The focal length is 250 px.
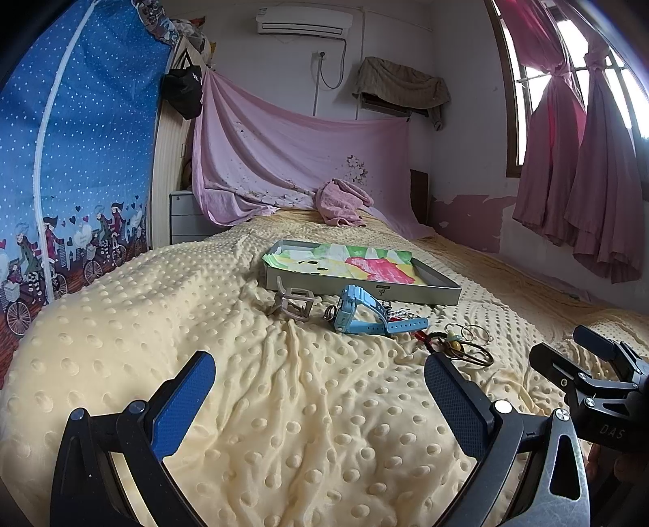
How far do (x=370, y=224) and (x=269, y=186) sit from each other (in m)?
0.67

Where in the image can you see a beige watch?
[295, 302]

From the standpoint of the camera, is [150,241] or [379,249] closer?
[379,249]

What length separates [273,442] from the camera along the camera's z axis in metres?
0.15

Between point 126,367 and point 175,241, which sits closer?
point 126,367

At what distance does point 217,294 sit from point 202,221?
1.24 metres

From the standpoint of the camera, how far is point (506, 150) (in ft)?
3.29

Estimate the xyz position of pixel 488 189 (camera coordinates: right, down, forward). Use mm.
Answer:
(1046, -577, 1216)

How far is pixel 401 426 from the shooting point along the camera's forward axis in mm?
161

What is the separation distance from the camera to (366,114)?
1.68m

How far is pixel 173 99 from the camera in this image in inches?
34.55

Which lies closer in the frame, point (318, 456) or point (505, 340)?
point (318, 456)

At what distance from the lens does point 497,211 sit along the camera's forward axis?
1.17 meters

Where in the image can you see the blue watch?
(361,314)

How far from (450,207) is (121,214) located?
2020mm

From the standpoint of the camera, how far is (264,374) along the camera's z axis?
19.7 cm

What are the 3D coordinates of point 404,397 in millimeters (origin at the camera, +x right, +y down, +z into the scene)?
(72, 99, 191)

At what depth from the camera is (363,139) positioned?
5.618 ft

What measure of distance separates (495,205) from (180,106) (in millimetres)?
1921
